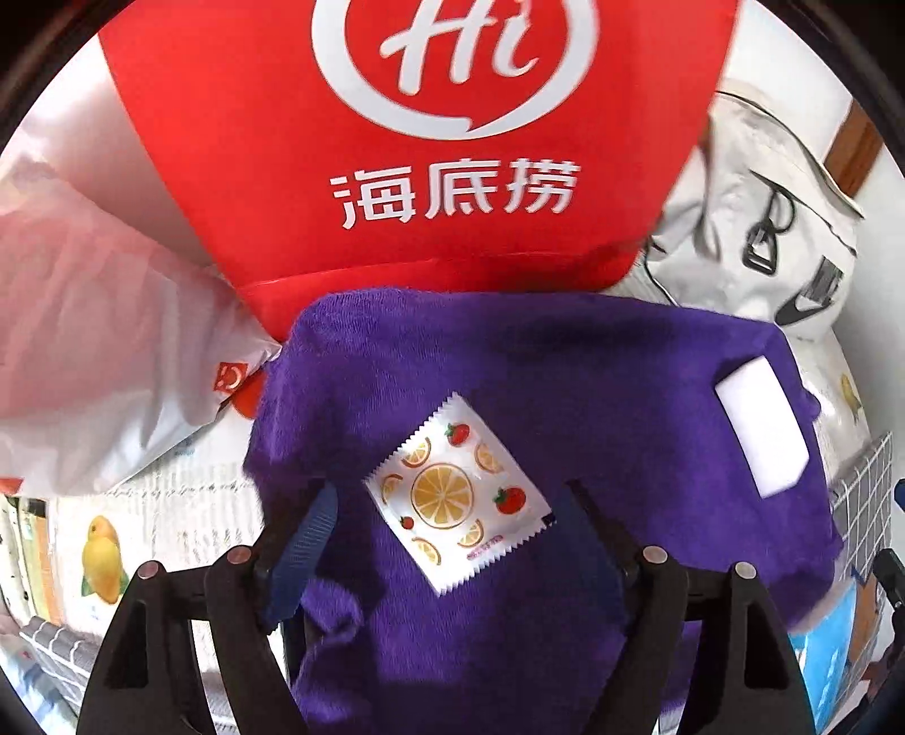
In the real world, how wide is the fruit-printed packet at (453, 496)? Tell me briefly.
I'd say 0.064 m.
How far does the fruit-printed packet at (453, 496) lie from the point of view of this shot? Tell me briefly.
0.153 m, roughly.
Guess how far the purple towel at (595, 389) is from the lens. Tell me briefly.
Roughly 0.176 m.
I want to know how far the fruit-printed packet at (453, 496) is from the purple towel at (595, 389). Tell me briefly.
Somewhere around 0.094 m.
